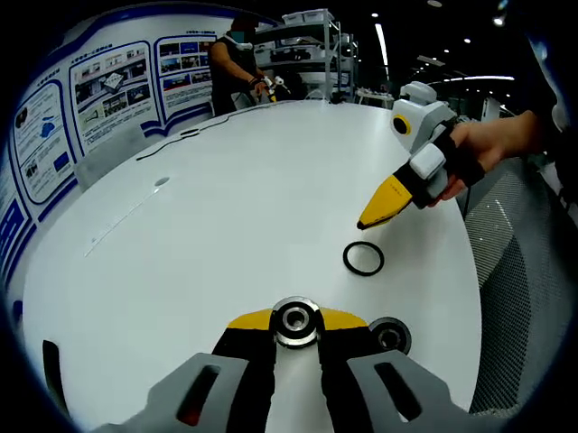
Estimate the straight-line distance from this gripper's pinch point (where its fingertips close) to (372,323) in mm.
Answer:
61

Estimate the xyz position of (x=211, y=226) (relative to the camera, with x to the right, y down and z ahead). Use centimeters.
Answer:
(-11.0, 0.7, 24.2)

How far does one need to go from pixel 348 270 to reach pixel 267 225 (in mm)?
113

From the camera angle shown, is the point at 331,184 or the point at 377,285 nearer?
the point at 377,285

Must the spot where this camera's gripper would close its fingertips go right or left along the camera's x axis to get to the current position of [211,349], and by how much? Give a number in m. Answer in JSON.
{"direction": "left", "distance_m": 0.072}

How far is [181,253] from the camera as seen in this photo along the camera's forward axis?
0.21 m

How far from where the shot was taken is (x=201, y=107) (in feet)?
6.42

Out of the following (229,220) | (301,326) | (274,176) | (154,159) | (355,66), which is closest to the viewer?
(301,326)

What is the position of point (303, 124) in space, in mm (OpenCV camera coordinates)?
(40, -368, 655)

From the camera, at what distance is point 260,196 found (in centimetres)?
28.9

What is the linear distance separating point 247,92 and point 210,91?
3.965 ft

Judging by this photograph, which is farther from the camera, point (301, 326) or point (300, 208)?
point (300, 208)

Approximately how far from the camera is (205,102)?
1.96 meters

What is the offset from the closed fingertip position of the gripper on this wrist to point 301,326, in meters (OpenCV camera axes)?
(0.002, 0.018, 0.010)

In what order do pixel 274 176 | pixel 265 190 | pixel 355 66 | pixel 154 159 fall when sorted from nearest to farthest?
pixel 265 190
pixel 274 176
pixel 154 159
pixel 355 66

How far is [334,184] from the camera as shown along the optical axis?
306mm

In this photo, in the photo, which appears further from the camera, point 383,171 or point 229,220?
point 383,171

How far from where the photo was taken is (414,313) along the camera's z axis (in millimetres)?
138

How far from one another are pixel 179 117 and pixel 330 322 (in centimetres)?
252.7

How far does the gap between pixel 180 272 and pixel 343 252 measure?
18.5 cm

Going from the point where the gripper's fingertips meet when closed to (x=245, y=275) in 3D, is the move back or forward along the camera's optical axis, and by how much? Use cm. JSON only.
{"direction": "forward", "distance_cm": 6.8}

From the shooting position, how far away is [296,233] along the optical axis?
0.23 m

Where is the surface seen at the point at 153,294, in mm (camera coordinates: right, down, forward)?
(-157, 82, 160)

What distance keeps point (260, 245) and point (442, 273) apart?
21.5 centimetres

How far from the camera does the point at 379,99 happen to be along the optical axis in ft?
12.99

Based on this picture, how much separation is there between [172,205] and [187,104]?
90.50 inches

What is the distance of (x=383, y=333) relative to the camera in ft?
0.37
